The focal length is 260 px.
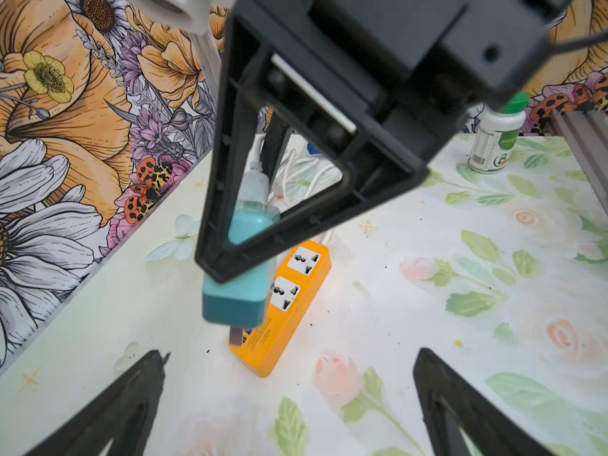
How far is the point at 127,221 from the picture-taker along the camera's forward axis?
1.677 feet

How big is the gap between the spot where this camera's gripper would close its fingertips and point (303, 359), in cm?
21.2

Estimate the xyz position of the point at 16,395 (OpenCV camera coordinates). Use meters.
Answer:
(-0.366, 0.200, 0.312)

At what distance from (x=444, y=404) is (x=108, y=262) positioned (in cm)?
53.0

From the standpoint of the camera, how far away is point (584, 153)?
0.420 metres

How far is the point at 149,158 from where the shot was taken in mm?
537

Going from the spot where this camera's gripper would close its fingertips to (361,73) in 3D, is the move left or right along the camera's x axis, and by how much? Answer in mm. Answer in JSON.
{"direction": "right", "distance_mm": 18}

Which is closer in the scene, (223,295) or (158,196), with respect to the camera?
(223,295)

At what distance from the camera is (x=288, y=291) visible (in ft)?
1.021

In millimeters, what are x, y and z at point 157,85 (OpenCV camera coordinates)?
(-318, -290, 533)

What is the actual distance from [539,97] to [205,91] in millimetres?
738

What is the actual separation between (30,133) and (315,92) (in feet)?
1.656

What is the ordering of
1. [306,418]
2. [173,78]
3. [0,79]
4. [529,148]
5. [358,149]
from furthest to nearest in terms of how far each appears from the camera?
[173,78] > [529,148] > [0,79] > [306,418] > [358,149]

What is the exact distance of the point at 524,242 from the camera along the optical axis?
1.114ft

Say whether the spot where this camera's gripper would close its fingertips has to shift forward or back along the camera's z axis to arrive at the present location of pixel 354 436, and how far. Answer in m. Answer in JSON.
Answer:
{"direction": "forward", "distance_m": 0.143}

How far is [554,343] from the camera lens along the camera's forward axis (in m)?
0.264

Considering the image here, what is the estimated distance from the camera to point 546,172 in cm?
41.0

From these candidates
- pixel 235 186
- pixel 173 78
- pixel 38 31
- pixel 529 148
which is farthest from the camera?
pixel 173 78

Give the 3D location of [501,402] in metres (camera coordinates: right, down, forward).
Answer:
(0.175, 0.144, 0.240)

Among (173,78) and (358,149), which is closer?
(358,149)

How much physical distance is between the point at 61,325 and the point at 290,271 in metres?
0.358

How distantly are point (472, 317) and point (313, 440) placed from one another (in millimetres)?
203

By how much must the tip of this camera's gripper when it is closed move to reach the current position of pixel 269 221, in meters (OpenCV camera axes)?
(-0.009, -0.050, 0.002)

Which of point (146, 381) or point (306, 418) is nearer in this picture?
point (146, 381)

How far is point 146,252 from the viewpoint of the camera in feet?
1.453

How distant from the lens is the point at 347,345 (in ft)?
0.956

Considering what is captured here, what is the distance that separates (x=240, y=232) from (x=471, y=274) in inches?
12.73
